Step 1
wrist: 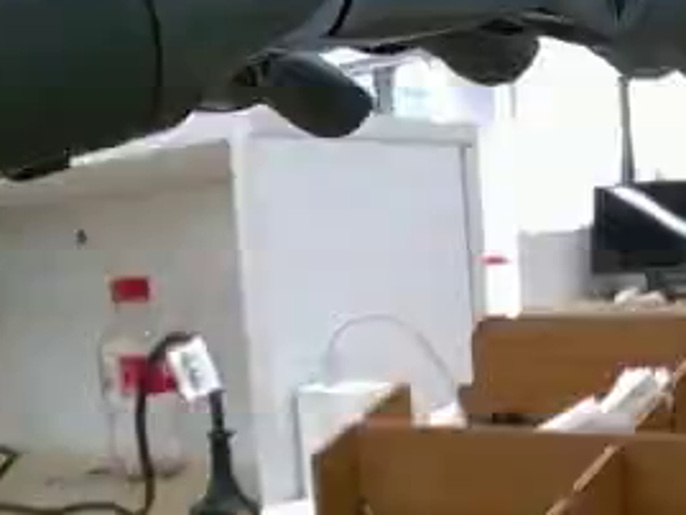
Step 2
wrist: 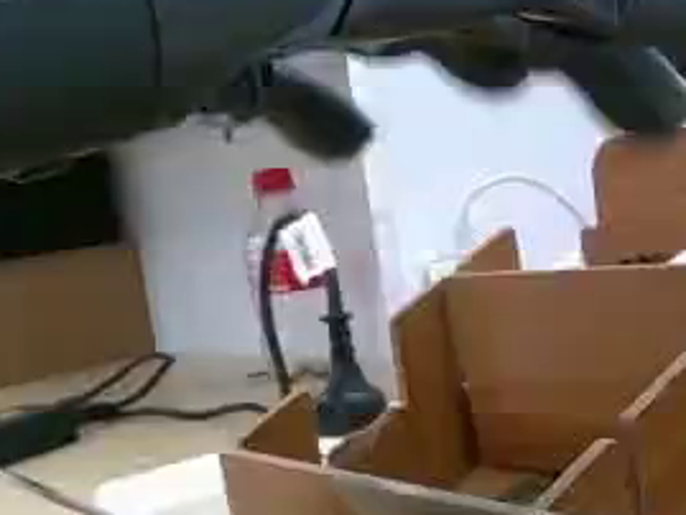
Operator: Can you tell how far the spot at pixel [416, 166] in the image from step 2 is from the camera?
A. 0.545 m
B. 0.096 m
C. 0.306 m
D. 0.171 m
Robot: A
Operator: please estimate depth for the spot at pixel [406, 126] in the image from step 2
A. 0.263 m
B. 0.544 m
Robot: B
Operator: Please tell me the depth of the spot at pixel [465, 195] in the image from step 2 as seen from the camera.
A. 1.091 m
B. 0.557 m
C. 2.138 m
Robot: B
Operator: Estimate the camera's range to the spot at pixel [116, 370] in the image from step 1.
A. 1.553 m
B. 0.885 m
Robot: B
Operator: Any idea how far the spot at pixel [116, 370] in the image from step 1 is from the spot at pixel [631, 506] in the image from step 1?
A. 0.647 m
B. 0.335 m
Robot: A
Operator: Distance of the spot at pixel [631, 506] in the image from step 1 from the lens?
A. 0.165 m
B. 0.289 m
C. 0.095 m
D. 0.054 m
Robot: B
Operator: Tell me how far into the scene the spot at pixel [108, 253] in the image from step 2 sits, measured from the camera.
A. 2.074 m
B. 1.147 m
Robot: B
